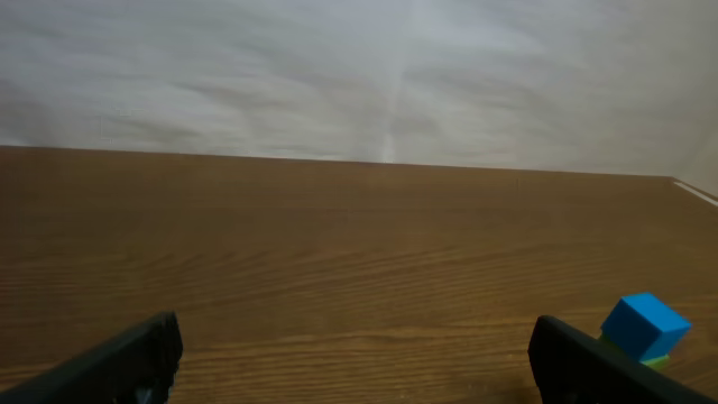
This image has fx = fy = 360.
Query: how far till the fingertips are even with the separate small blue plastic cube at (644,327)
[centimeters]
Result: About 12.4 cm
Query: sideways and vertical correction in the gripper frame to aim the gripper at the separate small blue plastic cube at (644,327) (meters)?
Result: 0.193 m to the right and 0.111 m down
